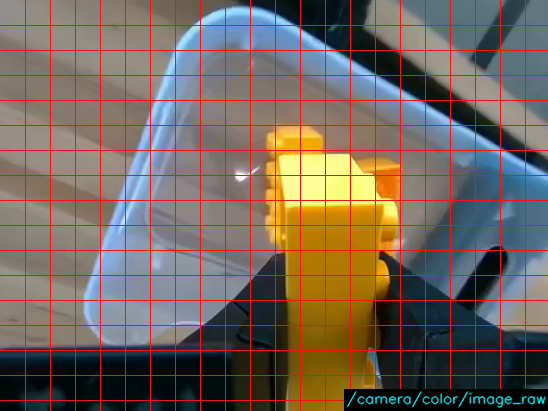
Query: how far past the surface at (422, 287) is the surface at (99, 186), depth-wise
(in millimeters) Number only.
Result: 127
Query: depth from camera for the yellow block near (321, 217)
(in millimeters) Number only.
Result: 75
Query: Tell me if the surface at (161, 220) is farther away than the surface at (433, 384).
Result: Yep
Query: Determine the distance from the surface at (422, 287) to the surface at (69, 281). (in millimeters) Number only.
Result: 213
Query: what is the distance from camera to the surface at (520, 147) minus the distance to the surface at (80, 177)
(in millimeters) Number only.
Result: 42
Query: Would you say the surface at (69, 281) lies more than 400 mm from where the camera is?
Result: Nope
